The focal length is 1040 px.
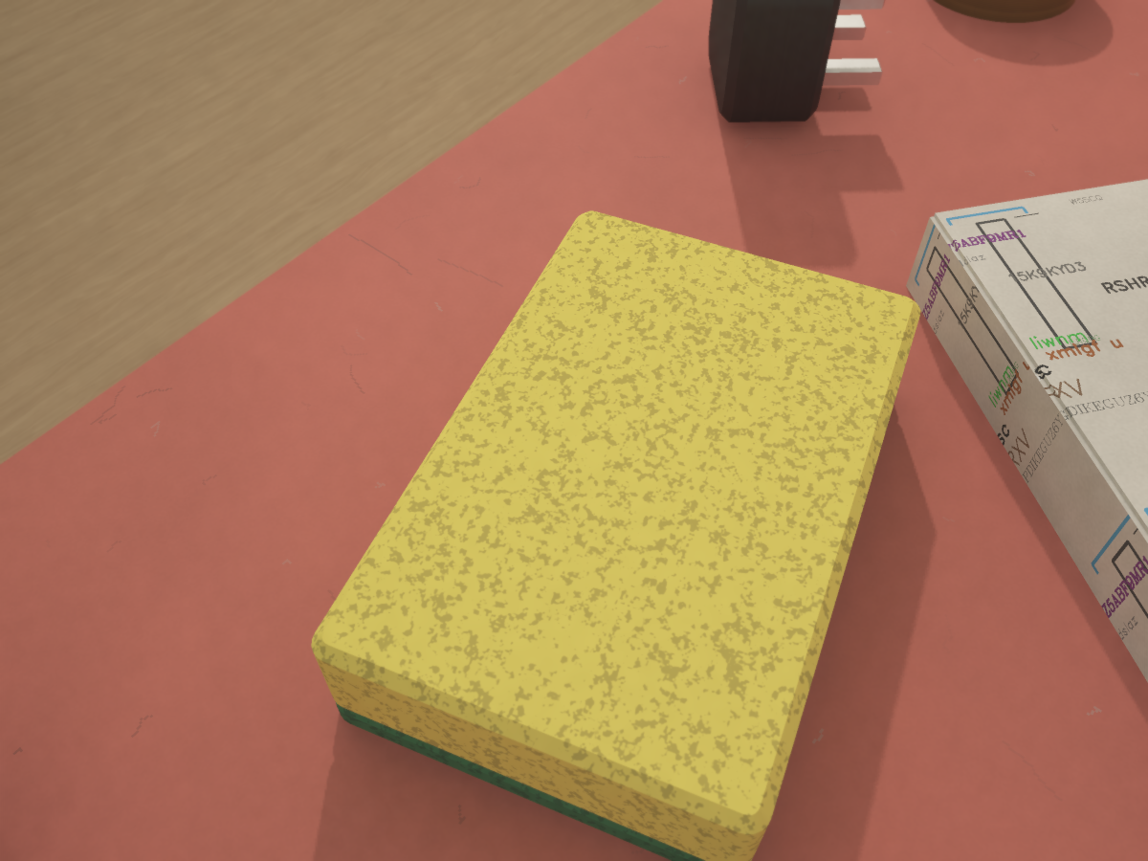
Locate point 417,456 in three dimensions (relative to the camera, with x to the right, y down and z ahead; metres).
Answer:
(-0.033, 0.006, 0.218)

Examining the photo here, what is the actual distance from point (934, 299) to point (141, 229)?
1.601m

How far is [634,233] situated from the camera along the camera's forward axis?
22.0 cm

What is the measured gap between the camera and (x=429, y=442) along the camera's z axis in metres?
0.220

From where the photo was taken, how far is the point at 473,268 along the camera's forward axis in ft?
0.830

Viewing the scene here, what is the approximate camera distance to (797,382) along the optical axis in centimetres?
19.4

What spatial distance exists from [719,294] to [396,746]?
0.106m

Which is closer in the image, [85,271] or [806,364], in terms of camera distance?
[806,364]

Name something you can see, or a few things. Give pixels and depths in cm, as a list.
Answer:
- sponge [630,539]: 17.3 cm

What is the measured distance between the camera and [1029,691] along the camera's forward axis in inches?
7.30

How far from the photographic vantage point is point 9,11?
6.586 ft

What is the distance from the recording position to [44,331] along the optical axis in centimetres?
148.4

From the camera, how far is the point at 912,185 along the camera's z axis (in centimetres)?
27.3

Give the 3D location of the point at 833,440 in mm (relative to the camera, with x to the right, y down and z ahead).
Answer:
(46, 2, 186)

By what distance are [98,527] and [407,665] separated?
0.281ft

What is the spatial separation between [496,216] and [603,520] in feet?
0.381

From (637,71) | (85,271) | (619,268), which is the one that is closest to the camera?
(619,268)

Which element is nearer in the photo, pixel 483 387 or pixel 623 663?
pixel 623 663
